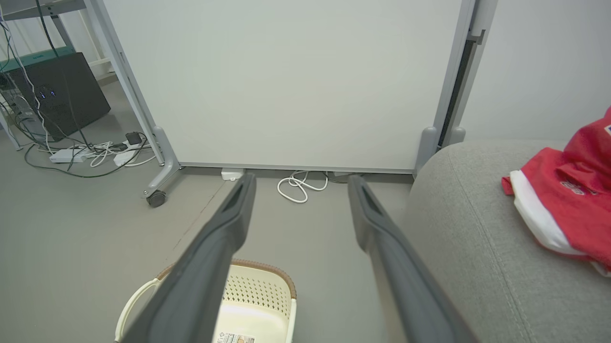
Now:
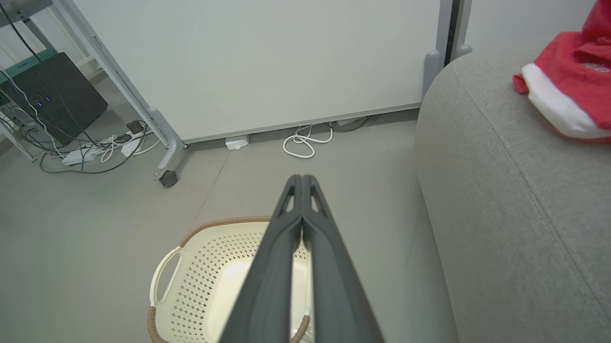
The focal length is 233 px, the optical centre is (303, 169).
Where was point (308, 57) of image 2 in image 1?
[317, 112]
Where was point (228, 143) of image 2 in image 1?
[224, 173]
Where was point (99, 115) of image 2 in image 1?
[99, 117]
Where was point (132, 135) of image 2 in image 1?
[129, 146]
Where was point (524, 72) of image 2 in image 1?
[511, 176]
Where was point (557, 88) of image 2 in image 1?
[539, 201]
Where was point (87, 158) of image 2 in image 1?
[76, 159]
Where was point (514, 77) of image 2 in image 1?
[503, 179]
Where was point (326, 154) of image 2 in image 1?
[319, 203]
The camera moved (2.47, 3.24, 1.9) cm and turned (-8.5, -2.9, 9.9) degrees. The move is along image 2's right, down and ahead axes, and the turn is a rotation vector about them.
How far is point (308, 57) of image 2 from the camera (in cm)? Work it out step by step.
Same point in image 1: (317, 112)
Lens distortion: small
With the camera's turn undone = (317, 112) rotated by (8.5, 2.9, -9.9) degrees = (316, 71)
Shift in y = 71 - 57 = 14 px
Pixels from centre = 71 - 169 = -98 px
Depth = (focal length · move down - pixels from centre · move ahead) / shift = (233 · 3.24 - (-98) · 1.9) / 14 = (754.92 - (-186.2)) / 14 = 941.12 / 14 = 67.2 cm
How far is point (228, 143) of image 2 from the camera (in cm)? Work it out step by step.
Same point in image 1: (224, 173)
Lens distortion: small
With the camera's turn undone = (224, 173) rotated by (8.5, 2.9, -9.9) degrees = (235, 151)
Shift in y = 151 - 143 = 8 px, too small to triangulate
Depth by eye ≈ 94.5 cm
